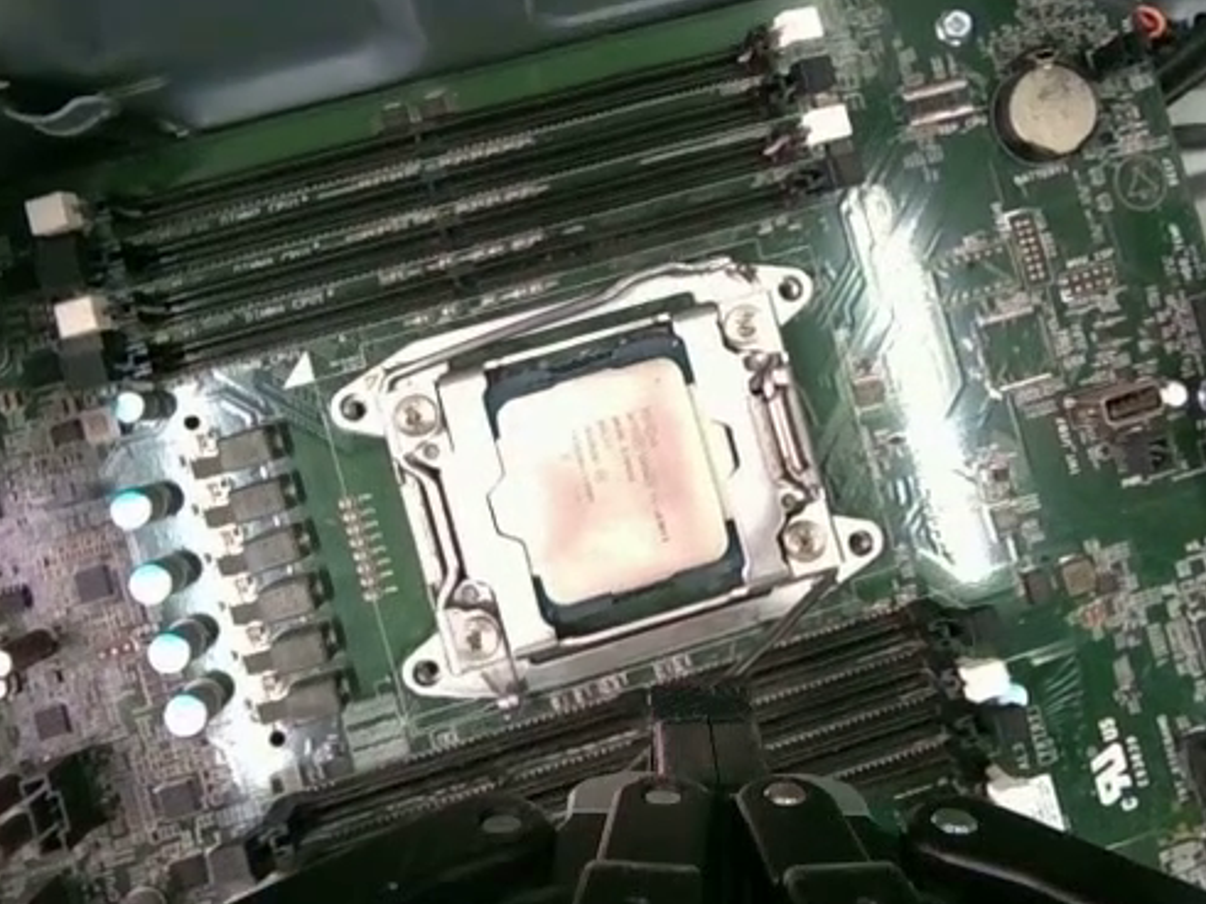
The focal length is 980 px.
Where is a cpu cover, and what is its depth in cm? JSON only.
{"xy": [435, 507], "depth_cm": 19.6}
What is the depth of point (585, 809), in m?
0.106
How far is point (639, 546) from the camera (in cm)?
19.6
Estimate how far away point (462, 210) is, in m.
0.203
